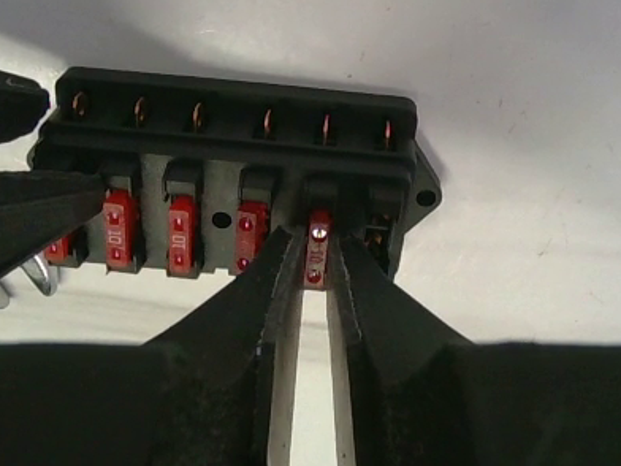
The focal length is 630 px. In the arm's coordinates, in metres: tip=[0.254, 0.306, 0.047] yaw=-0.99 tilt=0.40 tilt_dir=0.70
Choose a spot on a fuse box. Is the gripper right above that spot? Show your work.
Fuse box: at (236, 154)
Going straight down, the gripper lands at: (303, 237)
Gap right in the image ≈ -0.016 m
Gap up in the image ≈ 0.018 m
Image right, in the arm's axes = (cos(yaw), sin(yaw)) = (cos(-0.99), sin(-0.99)) = (0.549, -0.836)
Image up, in the arm's axes = (-sin(yaw), cos(yaw)) = (0.836, 0.549)
Move = gap right × image right + gap up × image up = -0.016 × (0.549, -0.836) + 0.018 × (0.836, 0.549) = (0.006, 0.023) m
New position = tip + move = (0.254, 0.306) + (0.006, 0.023) = (0.260, 0.329) m
Length of the move = √(0.006² + 0.023²) = 0.024 m
Lined up (within 0.02 m)? 0.024 ≥ 0.02, so no
